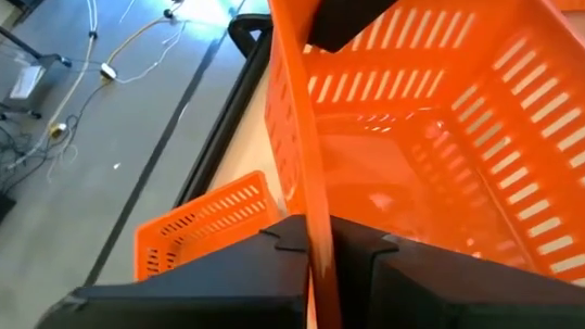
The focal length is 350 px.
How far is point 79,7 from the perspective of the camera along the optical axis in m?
3.42

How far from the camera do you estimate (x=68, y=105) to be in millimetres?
2685

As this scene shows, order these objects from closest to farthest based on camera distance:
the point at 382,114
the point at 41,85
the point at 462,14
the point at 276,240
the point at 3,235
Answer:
the point at 276,240 < the point at 462,14 < the point at 382,114 < the point at 3,235 < the point at 41,85

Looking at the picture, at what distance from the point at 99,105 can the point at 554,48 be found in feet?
9.13

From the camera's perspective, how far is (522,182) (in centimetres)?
21.4

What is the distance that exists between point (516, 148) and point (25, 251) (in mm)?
2588

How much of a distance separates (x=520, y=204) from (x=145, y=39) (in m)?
2.91

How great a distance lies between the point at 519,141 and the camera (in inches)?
8.48

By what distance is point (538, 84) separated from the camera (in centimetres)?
20.3

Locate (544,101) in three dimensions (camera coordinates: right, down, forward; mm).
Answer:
(142, -35, 202)

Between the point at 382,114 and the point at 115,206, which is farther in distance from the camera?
the point at 115,206

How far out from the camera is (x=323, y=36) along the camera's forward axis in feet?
0.40

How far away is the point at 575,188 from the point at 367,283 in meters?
0.19

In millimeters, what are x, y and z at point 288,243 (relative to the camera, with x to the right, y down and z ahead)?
(-1, 16, 70)

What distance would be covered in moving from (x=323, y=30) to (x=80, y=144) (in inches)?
104.75

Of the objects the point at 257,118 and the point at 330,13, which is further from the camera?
the point at 257,118

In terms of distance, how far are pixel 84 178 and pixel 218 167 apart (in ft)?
6.90

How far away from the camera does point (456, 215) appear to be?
0.709 ft

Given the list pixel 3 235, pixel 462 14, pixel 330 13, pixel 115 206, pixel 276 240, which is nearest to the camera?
pixel 276 240

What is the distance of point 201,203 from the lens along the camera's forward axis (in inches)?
13.41

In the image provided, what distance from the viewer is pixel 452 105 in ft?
0.82

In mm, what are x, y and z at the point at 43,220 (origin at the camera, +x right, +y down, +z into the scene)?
(-1555, 353, 2114)
